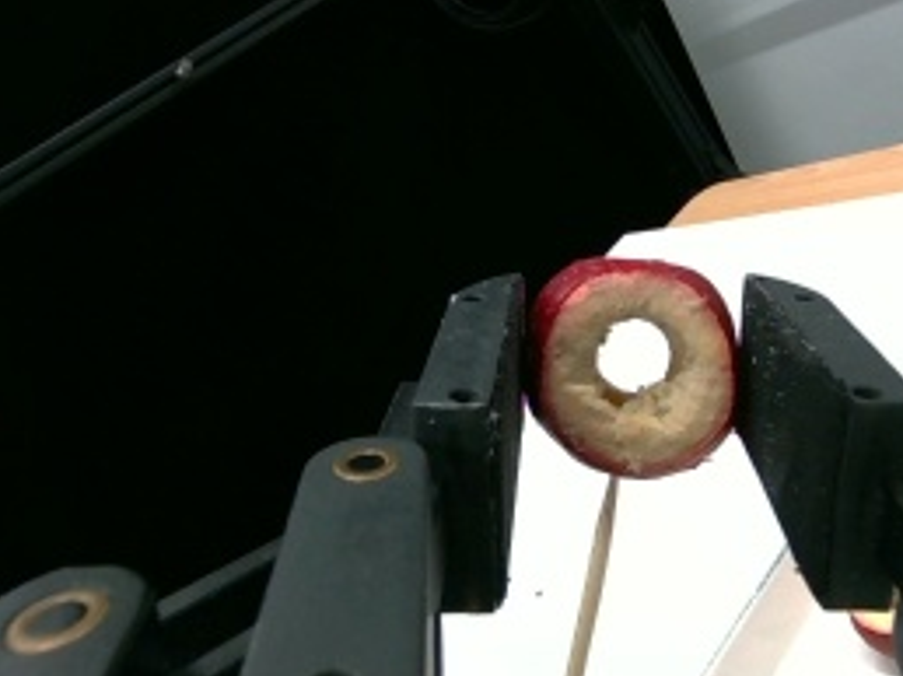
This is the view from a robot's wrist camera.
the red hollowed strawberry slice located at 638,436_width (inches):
1
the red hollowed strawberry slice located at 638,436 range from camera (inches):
3
